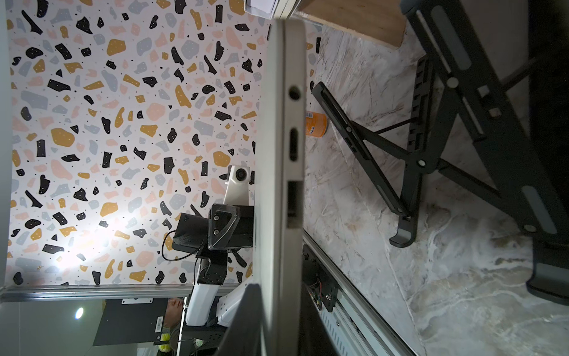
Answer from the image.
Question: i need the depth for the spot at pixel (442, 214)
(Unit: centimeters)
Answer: I'd estimate 28.1cm.

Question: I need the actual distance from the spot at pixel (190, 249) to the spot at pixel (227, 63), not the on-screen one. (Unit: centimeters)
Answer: Roughly 60.9cm.

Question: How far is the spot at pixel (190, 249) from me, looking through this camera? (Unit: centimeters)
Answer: The camera is 40.8cm from the spot at pixel (190, 249).

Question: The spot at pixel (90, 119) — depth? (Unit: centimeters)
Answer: The spot at pixel (90, 119) sits about 65.9cm away.

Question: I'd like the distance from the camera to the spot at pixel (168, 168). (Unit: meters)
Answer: 0.736m.

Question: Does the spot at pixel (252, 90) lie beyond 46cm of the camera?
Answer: Yes

